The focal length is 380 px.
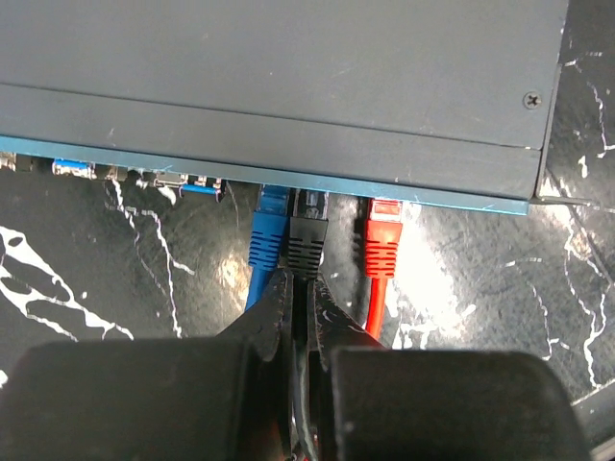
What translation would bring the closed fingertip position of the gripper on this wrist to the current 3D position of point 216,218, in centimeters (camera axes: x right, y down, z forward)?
(-3.8, -2.6, 1.1)

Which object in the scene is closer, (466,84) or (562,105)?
(466,84)

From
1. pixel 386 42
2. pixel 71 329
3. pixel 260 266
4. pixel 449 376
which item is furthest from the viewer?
pixel 71 329

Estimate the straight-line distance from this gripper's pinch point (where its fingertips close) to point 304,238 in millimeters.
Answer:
22

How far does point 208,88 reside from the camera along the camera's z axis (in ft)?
0.370

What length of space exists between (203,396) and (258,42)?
0.341ft

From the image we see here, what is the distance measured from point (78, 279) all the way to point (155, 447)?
0.159 metres

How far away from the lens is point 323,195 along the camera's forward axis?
0.133m

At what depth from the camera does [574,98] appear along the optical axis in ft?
0.508

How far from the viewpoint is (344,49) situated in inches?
4.41

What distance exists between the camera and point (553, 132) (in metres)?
0.156

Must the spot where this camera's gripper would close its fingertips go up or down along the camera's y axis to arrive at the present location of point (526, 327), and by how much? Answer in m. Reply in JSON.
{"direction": "down", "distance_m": 0.022}

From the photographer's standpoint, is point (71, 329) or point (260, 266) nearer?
point (260, 266)

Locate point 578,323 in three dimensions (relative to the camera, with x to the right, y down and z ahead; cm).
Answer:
(11.9, 3.9, 16.3)

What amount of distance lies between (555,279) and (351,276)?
3.52 inches

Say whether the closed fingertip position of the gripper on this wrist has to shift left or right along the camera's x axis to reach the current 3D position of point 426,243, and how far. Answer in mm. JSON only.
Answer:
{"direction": "right", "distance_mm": 52}

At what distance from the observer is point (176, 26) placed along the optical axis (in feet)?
0.368

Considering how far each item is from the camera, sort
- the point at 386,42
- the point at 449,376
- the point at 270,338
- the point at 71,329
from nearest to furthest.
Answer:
the point at 449,376 < the point at 270,338 < the point at 386,42 < the point at 71,329

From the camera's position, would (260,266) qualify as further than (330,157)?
Yes

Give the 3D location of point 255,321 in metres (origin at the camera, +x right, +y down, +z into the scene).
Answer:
(-0.013, 0.021, 0.092)

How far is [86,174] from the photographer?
0.427 feet

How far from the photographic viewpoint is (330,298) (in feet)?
0.378

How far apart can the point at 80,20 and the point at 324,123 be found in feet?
0.264

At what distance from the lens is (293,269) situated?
137 millimetres

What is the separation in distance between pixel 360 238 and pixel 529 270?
2.96 inches

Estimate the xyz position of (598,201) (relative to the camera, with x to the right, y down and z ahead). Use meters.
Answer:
(0.124, -0.014, 0.159)
